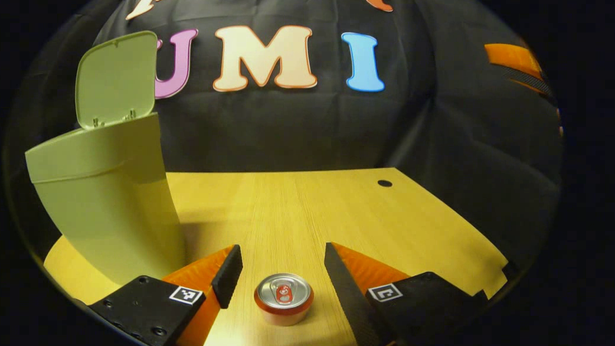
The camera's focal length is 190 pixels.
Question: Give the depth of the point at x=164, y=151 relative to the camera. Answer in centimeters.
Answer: 56.0 centimeters.

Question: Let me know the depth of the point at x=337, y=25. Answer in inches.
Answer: 19.1 inches.

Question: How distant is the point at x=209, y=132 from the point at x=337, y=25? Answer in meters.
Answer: 0.656 meters.

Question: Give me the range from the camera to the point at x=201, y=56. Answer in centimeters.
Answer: 43.9 centimeters.

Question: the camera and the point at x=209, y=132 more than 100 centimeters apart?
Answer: Nope.

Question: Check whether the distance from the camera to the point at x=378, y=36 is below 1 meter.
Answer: Yep.

